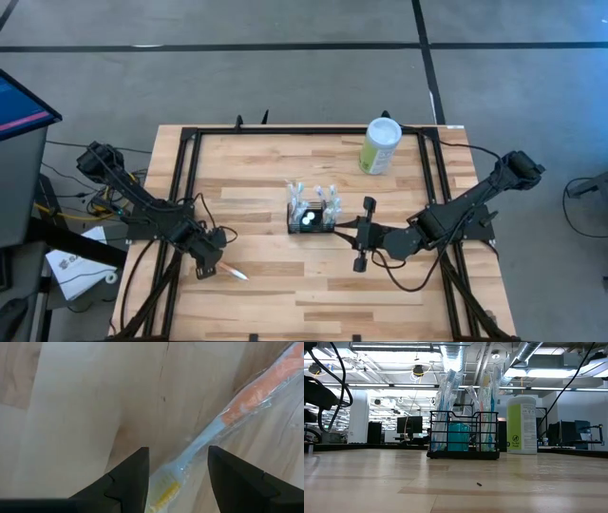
Give the straight-line distance between the orange grip @ column 265, row 383 and the tool tip.
=> about 2.3 inches
